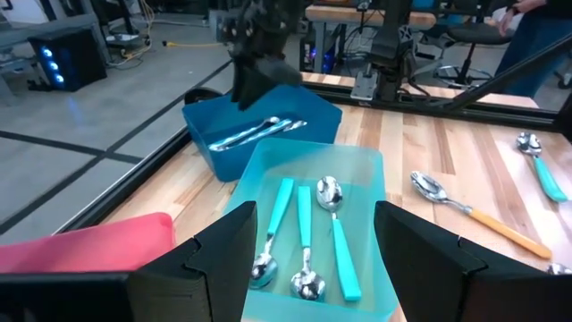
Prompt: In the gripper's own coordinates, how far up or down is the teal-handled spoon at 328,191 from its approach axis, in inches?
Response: 5.0 in down

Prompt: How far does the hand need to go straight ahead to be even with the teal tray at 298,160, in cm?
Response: 33.4 cm

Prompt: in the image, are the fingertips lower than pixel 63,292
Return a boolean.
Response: false

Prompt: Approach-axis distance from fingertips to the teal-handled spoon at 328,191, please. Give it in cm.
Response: 28.5 cm

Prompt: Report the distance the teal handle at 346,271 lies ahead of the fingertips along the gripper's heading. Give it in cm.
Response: 17.1 cm

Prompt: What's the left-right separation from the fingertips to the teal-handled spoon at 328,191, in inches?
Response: 1.8 in to the right

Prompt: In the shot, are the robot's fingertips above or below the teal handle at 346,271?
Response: above

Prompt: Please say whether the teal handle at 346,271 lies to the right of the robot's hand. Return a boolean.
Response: true

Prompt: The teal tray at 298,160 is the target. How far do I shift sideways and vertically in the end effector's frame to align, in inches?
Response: 0.2 in to the right; 3.8 in down

